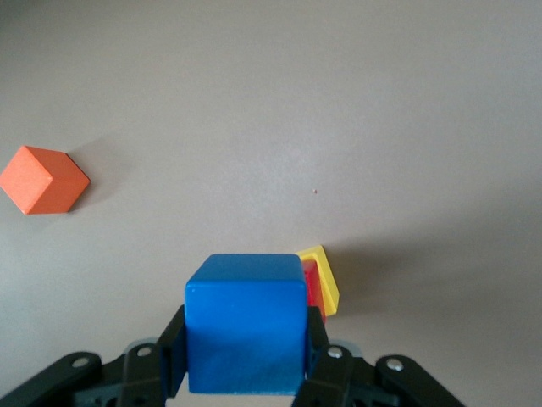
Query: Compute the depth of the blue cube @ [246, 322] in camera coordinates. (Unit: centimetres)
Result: 14 cm
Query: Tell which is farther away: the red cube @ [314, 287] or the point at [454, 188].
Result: The point at [454, 188]
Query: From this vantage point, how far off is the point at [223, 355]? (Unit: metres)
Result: 0.14 m
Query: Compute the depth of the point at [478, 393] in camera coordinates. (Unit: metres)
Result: 0.27 m
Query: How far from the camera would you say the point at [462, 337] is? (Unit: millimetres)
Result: 272 mm
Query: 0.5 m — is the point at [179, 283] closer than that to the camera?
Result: Yes
